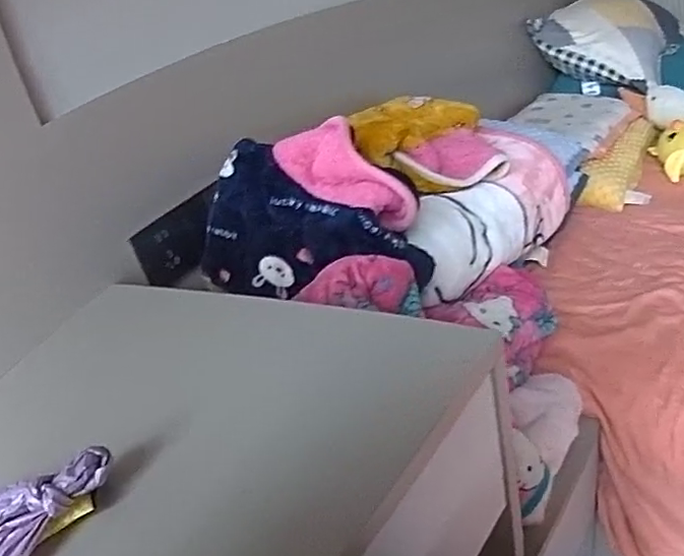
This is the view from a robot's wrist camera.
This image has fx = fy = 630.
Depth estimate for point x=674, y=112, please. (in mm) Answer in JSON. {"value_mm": 1404}
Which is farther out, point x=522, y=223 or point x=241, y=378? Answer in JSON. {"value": "point x=522, y=223"}
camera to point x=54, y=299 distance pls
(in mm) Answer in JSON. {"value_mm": 683}
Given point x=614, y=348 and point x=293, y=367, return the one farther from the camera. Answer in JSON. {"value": "point x=614, y=348"}
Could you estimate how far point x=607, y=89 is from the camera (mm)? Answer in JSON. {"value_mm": 1713}
